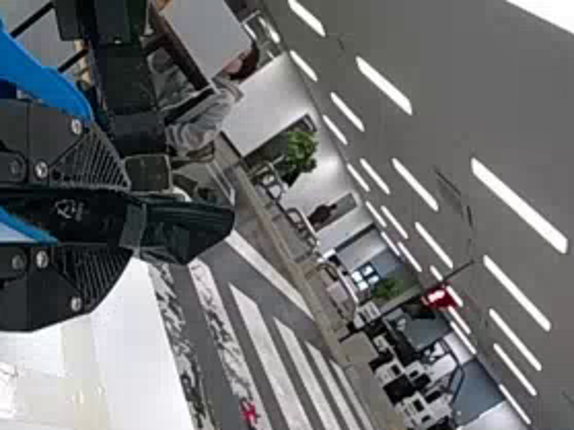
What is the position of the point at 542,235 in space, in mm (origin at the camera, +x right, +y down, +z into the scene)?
(2478, 200, 4427)

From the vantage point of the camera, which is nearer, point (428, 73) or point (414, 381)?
point (428, 73)

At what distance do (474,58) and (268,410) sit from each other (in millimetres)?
3116

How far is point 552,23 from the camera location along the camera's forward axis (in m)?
2.639

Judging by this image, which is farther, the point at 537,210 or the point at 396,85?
the point at 396,85

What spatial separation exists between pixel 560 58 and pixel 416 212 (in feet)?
15.810

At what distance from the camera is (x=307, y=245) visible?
749.4 centimetres

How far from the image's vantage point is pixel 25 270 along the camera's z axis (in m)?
0.166

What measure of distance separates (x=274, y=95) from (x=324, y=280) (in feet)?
10.799

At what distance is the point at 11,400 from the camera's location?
1.138 ft

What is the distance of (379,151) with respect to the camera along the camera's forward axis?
23.957 ft

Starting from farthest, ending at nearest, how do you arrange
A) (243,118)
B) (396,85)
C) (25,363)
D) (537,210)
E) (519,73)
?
(243,118), (396,85), (537,210), (519,73), (25,363)

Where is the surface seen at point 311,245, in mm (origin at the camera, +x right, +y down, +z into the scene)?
(399, 513, 7497)

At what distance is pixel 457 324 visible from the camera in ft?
27.713

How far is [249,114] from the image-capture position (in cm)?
737.8

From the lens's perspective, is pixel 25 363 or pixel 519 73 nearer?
pixel 25 363

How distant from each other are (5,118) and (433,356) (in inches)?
349.08

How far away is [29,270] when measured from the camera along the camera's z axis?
167 mm

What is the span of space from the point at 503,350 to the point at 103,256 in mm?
8999

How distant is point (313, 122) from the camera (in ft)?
27.015

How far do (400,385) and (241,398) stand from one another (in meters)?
5.881

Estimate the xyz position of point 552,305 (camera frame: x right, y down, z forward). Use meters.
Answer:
(3.086, 1.056, 5.304)

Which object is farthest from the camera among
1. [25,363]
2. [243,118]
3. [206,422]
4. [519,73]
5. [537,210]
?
[243,118]
